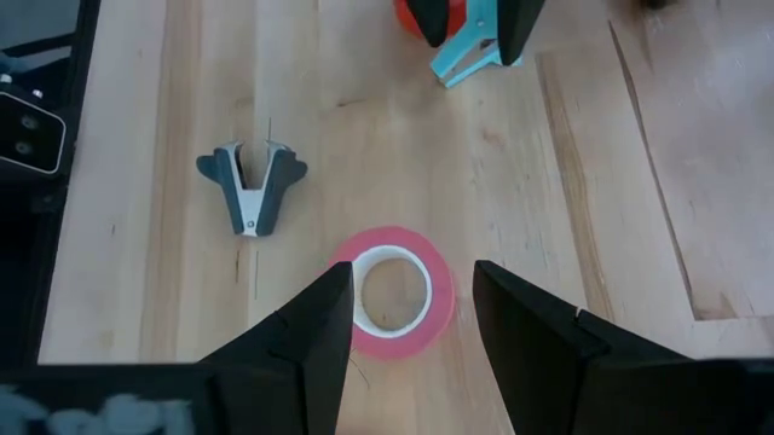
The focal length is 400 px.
If the photo were flipped upside down, which of the pink tape roll at (390, 290) or the dark grey staple remover at (250, 212) would end up nearer the top edge? Answer: the pink tape roll
An arm moving in from the image's right side grabs the first object it reaches horizontally. Which is it, the pink tape roll at (390, 290) or the dark grey staple remover at (250, 212)? Answer: the pink tape roll
If the dark grey staple remover at (250, 212) is dragged toward the pink tape roll at (390, 290), which side of the dark grey staple remover at (250, 212) trails, right or left? Answer: left
